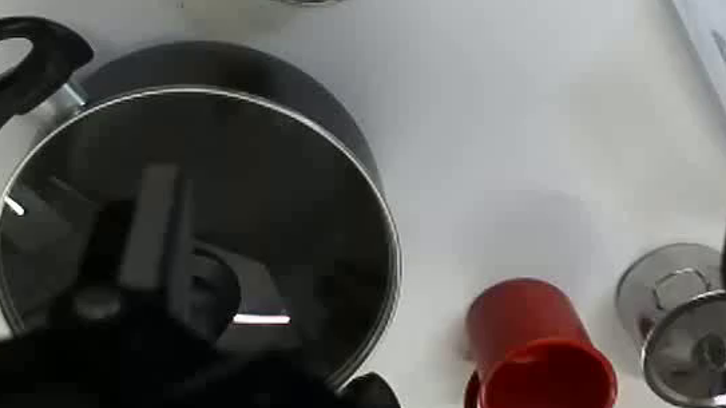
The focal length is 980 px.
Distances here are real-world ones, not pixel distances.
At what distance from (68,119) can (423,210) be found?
267 millimetres

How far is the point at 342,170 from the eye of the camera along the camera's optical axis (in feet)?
1.932

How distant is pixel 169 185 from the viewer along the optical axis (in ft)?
0.472

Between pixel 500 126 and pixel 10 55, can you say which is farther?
pixel 500 126

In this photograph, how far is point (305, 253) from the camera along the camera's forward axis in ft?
2.045

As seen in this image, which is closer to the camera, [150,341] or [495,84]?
[150,341]

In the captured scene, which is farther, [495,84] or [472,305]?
[472,305]

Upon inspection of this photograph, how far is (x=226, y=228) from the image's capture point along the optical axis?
61.8 centimetres

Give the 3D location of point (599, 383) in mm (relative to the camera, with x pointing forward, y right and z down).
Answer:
(702, 159, 120)

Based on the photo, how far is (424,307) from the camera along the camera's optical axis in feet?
2.468

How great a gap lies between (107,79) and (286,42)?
122mm

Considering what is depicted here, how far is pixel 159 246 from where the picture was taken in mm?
129

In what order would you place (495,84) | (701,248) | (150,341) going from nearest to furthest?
(150,341), (495,84), (701,248)

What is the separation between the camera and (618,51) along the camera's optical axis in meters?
0.660

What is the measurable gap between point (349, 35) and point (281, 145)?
104 mm

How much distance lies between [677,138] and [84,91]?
1.312 feet

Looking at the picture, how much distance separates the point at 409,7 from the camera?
63.6 cm

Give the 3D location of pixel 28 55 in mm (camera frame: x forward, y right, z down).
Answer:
(544, -192, -85)

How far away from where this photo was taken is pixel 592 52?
0.660 m

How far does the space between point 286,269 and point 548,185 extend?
7.99 inches

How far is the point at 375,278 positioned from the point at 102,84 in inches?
8.14

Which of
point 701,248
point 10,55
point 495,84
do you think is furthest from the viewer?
point 701,248

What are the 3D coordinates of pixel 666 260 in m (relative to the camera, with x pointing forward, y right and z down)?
(0.738, 0.216, 0.038)
